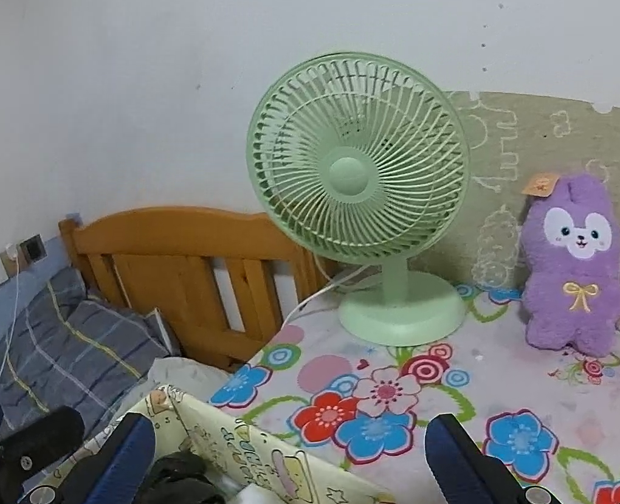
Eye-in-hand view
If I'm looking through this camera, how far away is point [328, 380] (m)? Its depth is about 0.388 m.
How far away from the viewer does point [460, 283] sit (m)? Maybe 0.548 m.
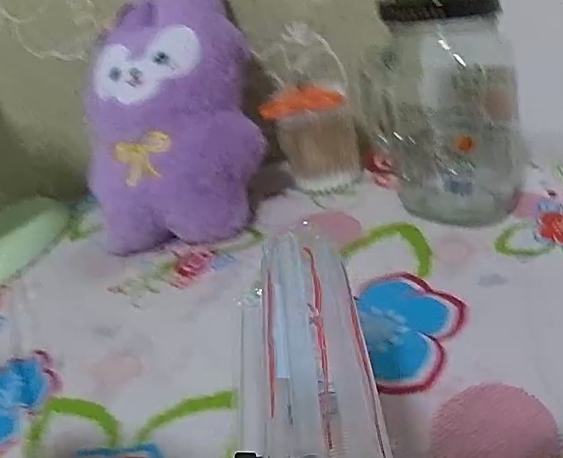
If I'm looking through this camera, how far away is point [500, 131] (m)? Its depth is about 0.284 m.
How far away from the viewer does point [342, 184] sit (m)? Maybe 0.399 m.
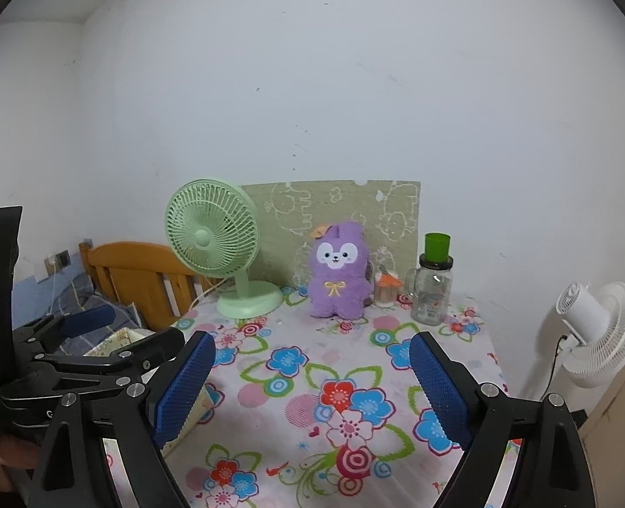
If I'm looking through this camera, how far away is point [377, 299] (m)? Its depth is about 0.600 m.
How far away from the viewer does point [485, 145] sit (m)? Maybe 0.480 m.
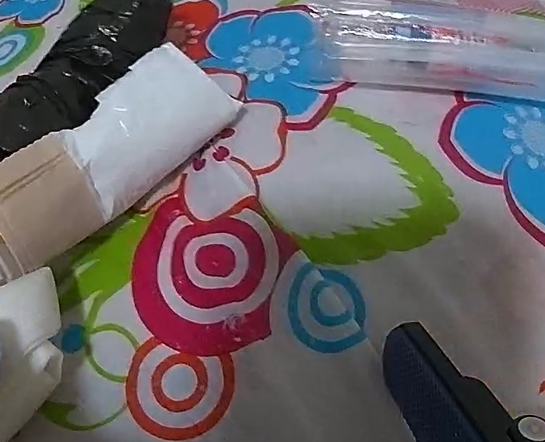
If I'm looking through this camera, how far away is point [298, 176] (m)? Its depth is about 0.155 m.
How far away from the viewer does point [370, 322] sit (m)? Maybe 0.127 m.
